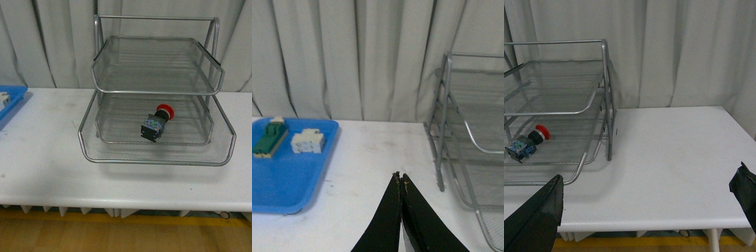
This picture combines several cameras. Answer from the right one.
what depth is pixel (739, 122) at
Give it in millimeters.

758 millimeters

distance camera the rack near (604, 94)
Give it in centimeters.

53.3 centimeters

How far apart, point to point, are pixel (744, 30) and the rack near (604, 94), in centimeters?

46.7 centimeters

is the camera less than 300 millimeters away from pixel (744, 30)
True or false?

false

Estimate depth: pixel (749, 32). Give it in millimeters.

638 millimeters

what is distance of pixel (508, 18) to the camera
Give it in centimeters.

58.2 centimeters

